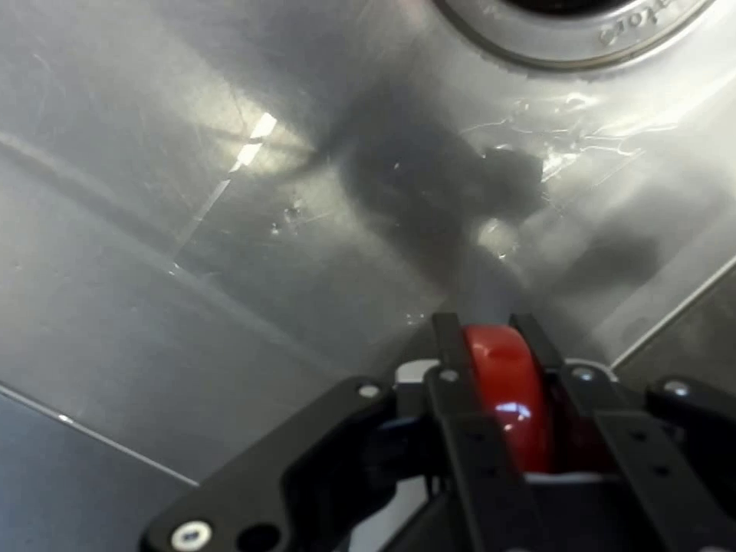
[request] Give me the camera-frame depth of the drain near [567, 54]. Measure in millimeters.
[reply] 189 millimeters
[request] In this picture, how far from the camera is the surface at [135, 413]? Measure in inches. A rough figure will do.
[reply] 10 inches
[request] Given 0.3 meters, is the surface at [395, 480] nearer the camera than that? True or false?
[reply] true
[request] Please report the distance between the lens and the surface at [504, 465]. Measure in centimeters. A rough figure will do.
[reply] 9 centimeters
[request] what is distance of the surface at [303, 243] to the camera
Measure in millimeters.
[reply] 220 millimeters
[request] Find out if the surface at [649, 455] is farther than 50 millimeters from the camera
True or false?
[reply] true
